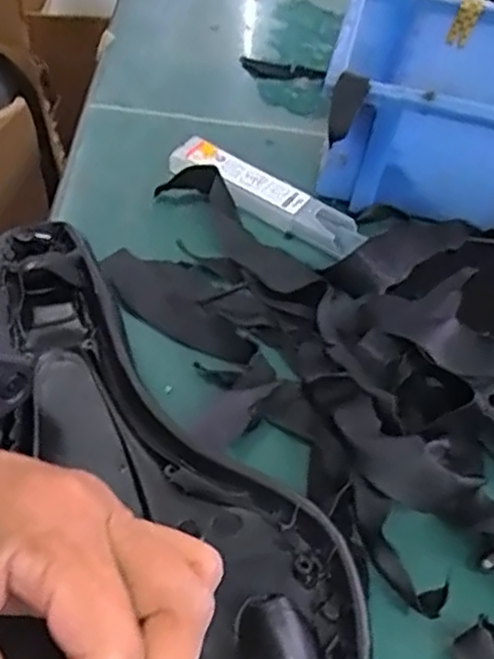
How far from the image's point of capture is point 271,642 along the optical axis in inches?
8.55

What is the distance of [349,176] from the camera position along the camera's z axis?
0.412 m

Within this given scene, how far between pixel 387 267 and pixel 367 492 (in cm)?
12.3

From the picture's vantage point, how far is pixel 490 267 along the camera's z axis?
388 mm

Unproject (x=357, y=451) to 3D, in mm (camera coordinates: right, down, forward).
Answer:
(45, 50, 299)

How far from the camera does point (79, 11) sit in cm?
87.8

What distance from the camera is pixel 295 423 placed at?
32.7 centimetres

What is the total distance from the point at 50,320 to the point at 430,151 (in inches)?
8.43

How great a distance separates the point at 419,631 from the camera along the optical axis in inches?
10.81

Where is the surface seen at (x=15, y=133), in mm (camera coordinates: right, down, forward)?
(-223, -187, 714)

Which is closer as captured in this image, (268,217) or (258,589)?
(258,589)

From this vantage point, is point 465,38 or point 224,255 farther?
point 465,38

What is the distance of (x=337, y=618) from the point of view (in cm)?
23.1

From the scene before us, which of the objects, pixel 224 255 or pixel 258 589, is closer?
pixel 258 589

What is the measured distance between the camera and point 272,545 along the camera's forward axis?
246mm

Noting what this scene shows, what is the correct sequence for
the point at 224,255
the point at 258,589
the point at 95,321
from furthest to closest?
1. the point at 224,255
2. the point at 95,321
3. the point at 258,589

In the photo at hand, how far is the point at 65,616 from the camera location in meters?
0.173

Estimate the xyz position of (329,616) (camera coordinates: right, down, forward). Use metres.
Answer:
(0.026, 0.092, 0.232)

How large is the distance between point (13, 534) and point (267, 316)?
204 mm

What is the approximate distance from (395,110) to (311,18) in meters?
0.213

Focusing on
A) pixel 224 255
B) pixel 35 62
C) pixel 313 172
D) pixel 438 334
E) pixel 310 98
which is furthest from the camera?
pixel 35 62

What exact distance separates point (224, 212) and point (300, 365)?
0.341 feet

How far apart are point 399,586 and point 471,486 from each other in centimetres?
5.1
